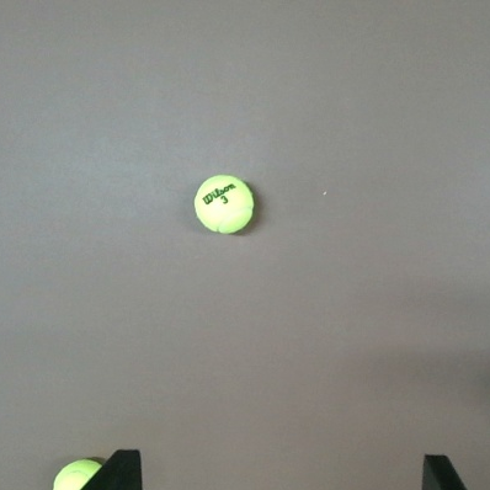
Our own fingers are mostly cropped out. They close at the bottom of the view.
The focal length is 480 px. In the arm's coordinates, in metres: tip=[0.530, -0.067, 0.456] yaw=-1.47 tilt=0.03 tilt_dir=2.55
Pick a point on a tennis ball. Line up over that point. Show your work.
Tennis ball: pixel (223, 202)
Spot straight below the gripper: (312, 309)
Error right in the image ≈ -0.097 m
Error up in the image ≈ 0.133 m
Image right, in the arm's axes = (cos(yaw), sin(yaw)) = (cos(-1.47), sin(-1.47)) = (0.101, -0.995)
Image up, in the arm's axes = (-sin(yaw), cos(yaw)) = (0.995, 0.101)
Move = error right * image right + error up * image up = -0.097 * (0.101, -0.995) + 0.133 * (0.995, 0.101) = (0.123, 0.110) m
New position = tip + move = (0.530, -0.067) + (0.123, 0.110) = (0.653, 0.043) m
Length of the move = sqrt(0.123^2 + 0.110^2) = 0.165 m
Lined up before moving (within 0.02 m)? 0.165 >= 0.02, so no
